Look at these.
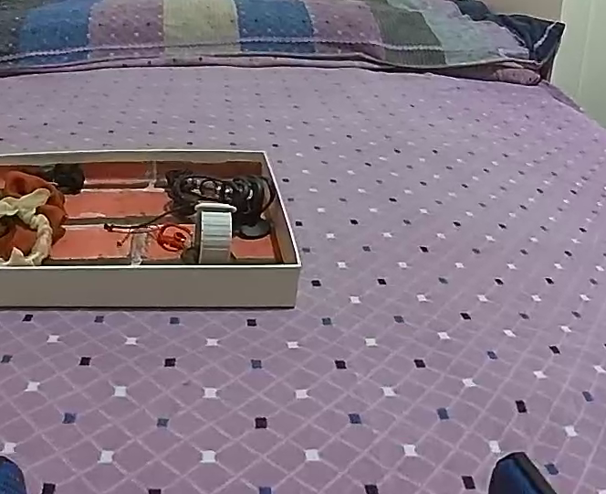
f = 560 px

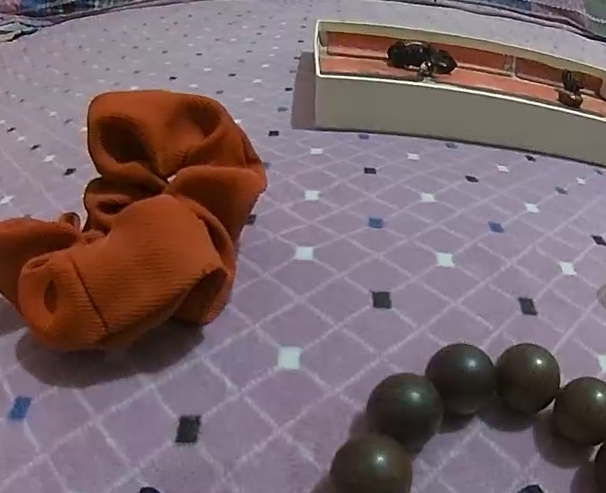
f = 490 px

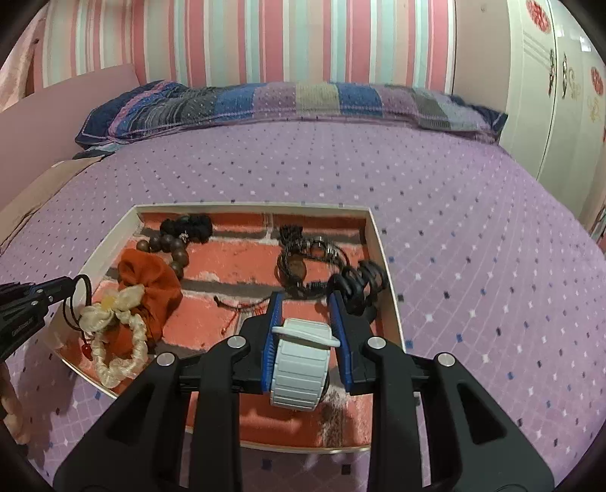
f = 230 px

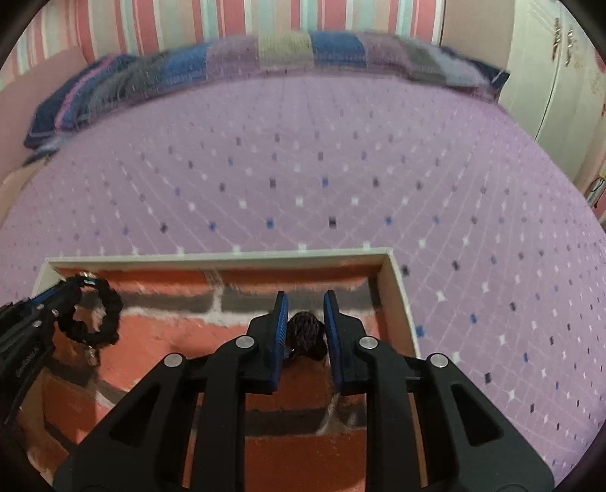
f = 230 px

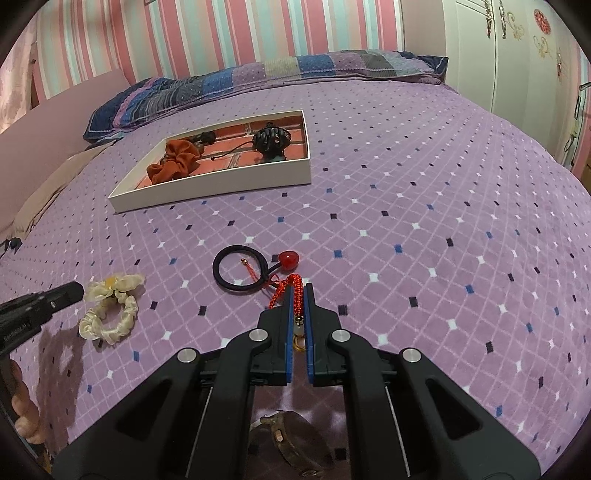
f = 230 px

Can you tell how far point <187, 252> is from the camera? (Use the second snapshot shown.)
Approximately 5.0 inches.

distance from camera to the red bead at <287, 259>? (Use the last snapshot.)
Approximately 6.9 inches.

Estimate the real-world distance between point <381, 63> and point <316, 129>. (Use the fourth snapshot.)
Looks like 20.4 inches.

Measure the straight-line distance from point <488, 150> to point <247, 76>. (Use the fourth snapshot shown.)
Roughly 25.2 inches in a straight line.

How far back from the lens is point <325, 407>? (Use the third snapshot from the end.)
Close to 5.3 inches.

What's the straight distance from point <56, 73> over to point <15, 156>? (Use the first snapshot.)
25.0 inches or so.

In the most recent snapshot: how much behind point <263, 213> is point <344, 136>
Point <344, 136> is 5.0 inches farther back.

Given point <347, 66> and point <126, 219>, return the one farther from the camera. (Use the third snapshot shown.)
The farther one is point <347, 66>.

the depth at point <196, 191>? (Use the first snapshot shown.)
Estimated at 20.7 inches.

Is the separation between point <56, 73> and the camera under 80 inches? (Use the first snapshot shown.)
yes

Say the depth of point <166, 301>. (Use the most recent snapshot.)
I'd estimate 6.7 inches.

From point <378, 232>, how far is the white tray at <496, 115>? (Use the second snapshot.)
Estimated: 5.8 inches.

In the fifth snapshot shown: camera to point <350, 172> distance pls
It's about 11.1 inches away.

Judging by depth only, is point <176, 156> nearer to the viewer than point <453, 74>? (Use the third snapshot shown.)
yes

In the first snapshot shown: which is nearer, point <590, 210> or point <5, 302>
Looks like point <5, 302>.

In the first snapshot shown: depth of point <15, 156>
About 21.3 inches from the camera.

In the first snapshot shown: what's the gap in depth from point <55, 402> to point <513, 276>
Point <513, 276> sits 7.1 inches further back.

